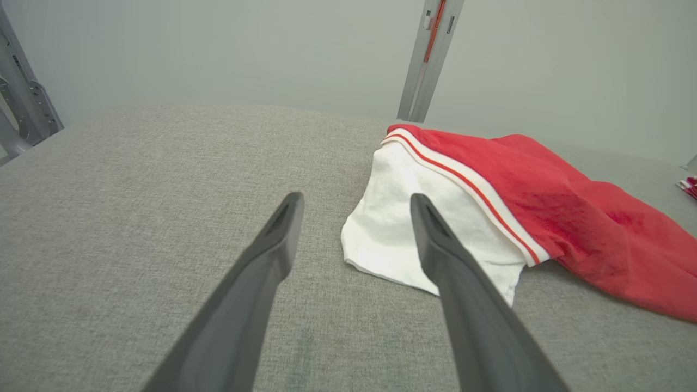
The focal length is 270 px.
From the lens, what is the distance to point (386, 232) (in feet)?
0.658

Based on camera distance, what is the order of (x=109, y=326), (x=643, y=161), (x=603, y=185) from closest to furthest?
(x=109, y=326), (x=603, y=185), (x=643, y=161)

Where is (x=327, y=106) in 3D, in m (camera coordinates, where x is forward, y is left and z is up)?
(0.710, 0.056, 0.214)

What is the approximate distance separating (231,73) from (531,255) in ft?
2.343

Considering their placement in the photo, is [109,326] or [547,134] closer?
[109,326]

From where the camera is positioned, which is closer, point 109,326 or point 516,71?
point 109,326

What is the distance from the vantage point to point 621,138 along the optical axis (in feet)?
2.485

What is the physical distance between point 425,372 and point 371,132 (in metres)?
0.280

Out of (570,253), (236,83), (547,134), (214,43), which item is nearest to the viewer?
(570,253)

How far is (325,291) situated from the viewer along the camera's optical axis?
17.3 cm

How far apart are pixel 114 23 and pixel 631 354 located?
97.2cm

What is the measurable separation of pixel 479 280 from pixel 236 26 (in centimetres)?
71.2

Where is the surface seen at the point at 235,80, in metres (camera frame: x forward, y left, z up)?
(0.667, 0.287, 0.269)

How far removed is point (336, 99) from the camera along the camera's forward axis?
2.290ft

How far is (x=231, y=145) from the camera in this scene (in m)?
0.289

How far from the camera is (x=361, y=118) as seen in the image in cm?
40.6

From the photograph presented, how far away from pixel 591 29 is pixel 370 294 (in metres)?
0.809

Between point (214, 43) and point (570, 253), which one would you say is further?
point (214, 43)

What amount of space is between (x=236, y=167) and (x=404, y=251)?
17.6 cm

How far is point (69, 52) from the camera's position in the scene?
2.000 feet

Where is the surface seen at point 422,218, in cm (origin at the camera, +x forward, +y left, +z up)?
(9.0, -2.5, -1.1)

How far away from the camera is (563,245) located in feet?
0.610

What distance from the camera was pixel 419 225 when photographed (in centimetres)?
9.2
